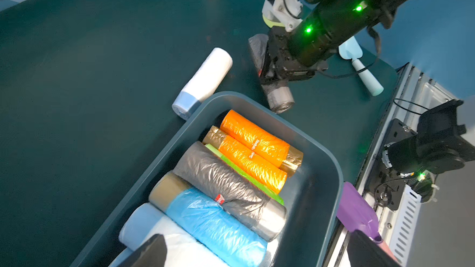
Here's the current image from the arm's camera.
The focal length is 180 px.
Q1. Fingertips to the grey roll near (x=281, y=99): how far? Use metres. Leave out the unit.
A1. 0.262

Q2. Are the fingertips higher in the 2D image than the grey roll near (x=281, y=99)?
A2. no

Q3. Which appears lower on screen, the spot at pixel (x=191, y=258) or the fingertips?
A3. the spot at pixel (x=191, y=258)

